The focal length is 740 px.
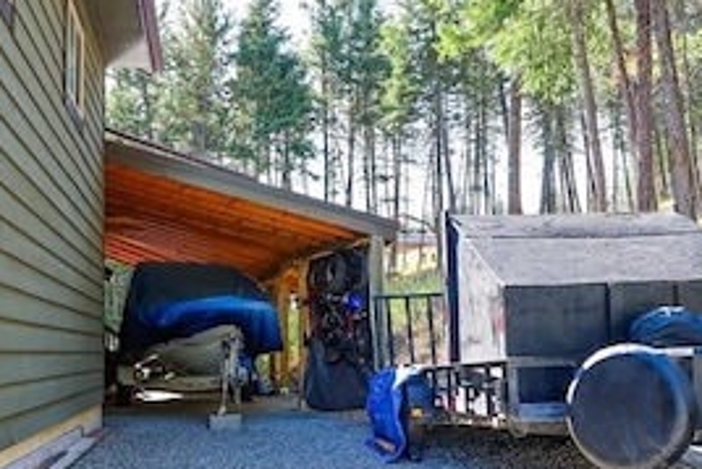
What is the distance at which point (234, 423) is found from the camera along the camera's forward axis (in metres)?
7.81

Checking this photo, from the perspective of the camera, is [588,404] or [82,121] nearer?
[588,404]

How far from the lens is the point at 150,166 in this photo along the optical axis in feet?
26.8

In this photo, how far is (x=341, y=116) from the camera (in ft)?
111

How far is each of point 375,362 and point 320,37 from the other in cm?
2586

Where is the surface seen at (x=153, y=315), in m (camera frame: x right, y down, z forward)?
(-2.55, 1.07, 9.28)

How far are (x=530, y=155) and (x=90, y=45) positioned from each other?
3078 cm

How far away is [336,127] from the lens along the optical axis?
3403 centimetres

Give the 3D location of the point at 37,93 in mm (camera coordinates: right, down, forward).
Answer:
(-2169, -947, 5154)

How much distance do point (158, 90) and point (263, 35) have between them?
498 cm

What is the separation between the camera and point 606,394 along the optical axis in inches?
139

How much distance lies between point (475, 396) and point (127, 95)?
94.3 feet

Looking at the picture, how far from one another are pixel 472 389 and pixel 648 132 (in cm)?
814

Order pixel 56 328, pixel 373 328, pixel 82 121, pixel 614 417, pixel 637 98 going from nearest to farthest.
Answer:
1. pixel 614 417
2. pixel 56 328
3. pixel 82 121
4. pixel 373 328
5. pixel 637 98

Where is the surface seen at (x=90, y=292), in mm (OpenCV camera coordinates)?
(-2691, 614, 7439)

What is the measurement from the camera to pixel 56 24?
605 cm

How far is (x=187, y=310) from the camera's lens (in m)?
9.15

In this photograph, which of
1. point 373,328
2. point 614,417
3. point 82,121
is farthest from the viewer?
point 373,328

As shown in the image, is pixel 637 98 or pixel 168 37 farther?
pixel 168 37

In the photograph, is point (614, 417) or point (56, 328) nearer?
point (614, 417)

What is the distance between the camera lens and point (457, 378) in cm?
515

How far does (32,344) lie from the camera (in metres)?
4.77

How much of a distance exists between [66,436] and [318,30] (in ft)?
95.9
